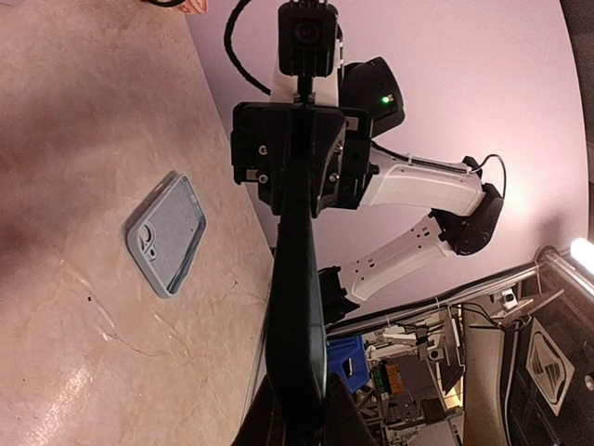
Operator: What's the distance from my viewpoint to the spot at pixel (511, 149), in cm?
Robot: roughly 65.8cm
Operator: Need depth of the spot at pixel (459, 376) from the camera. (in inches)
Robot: roughly 28.6in
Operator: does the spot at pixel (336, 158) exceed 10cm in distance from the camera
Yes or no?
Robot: yes
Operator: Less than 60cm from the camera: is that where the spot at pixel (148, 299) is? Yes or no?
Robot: yes
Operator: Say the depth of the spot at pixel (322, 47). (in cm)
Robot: roughly 18.2cm
